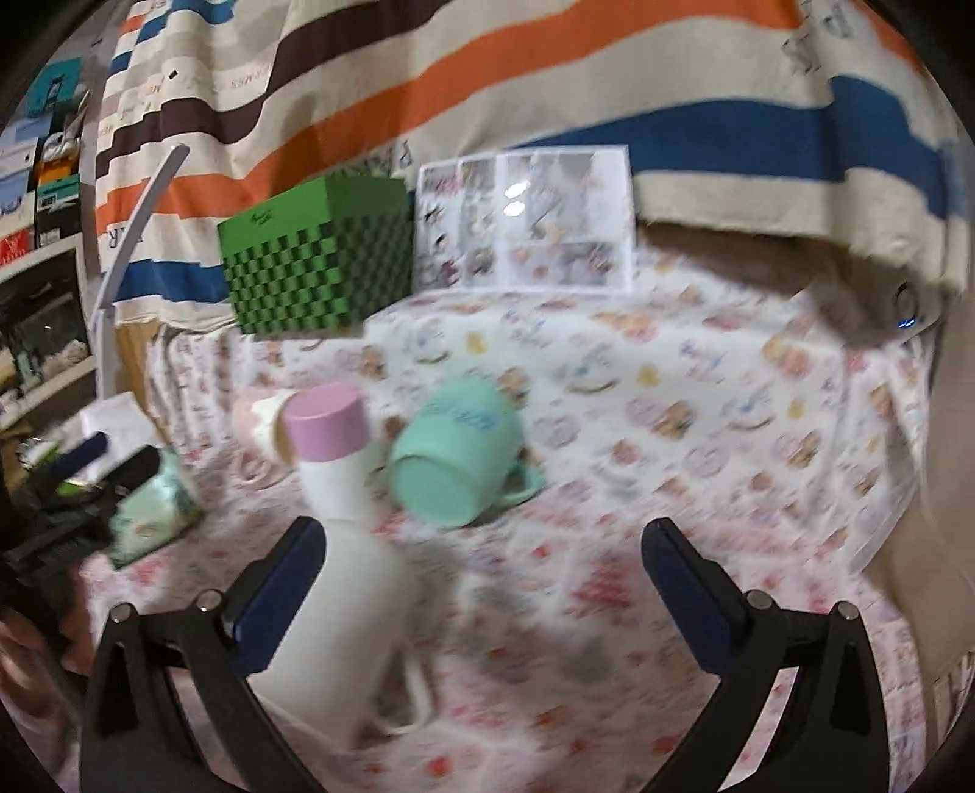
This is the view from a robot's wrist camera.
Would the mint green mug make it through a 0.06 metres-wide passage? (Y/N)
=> N
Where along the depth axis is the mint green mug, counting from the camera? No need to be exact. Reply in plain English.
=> From the lens, the mint green mug is about 0.24 metres away.
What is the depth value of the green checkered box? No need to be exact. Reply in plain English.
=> The green checkered box sits 0.27 metres from the camera.
